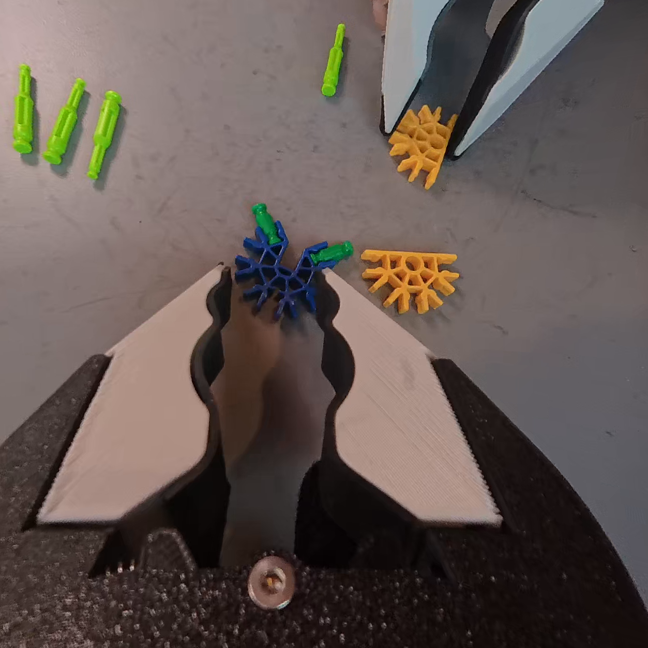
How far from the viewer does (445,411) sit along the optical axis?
0.09m

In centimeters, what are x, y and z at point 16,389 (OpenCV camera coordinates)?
(-10.2, 2.1, 12.7)

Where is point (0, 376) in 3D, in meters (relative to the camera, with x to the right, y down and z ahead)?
(-0.107, 0.017, 0.126)

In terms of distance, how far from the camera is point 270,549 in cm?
13.5

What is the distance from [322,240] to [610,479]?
141mm

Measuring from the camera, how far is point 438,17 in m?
0.15

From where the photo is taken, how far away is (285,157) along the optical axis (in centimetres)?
17.1

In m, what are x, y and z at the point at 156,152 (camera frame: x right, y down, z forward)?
(-0.068, -0.069, 0.158)

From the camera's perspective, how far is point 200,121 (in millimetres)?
166

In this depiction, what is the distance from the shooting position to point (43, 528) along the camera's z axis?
0.190 feet

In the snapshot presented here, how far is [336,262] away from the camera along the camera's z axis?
0.16 meters

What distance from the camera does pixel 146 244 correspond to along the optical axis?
0.15 meters

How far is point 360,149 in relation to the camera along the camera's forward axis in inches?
7.12

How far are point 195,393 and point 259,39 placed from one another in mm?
173
